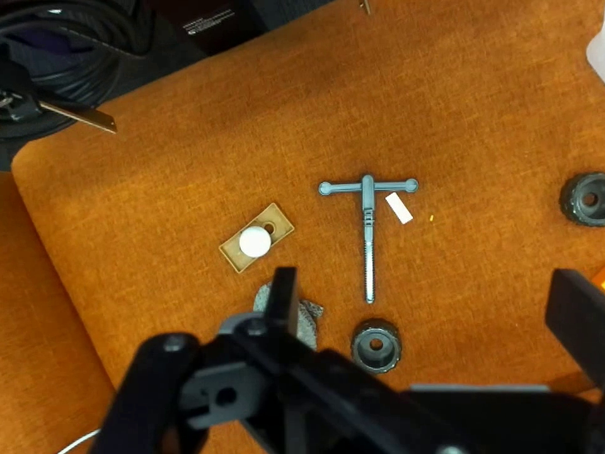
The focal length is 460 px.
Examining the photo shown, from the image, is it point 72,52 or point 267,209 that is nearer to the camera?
point 72,52

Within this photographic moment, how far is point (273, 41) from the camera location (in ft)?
1.798

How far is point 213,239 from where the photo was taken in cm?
57.2

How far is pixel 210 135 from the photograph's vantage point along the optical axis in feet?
1.859

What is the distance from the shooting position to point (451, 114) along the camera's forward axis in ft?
1.682

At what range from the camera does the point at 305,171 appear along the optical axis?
54.6 cm

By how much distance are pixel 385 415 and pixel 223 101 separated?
0.529m

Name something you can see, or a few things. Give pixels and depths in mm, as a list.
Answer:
- seat (485, 126): 507 mm

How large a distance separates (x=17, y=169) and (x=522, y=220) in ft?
2.041

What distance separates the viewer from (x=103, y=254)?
23.61 inches

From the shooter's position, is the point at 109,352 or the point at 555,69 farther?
the point at 109,352

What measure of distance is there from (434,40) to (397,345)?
0.348 metres

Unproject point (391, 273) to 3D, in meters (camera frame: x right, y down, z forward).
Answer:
(0.105, 0.055, 0.537)

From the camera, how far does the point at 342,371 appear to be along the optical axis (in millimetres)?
91

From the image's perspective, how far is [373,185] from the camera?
518 millimetres

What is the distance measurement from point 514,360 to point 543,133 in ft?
0.859

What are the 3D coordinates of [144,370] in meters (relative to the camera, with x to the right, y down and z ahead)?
(-0.033, 0.030, 0.101)

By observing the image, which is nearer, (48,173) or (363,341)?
(363,341)
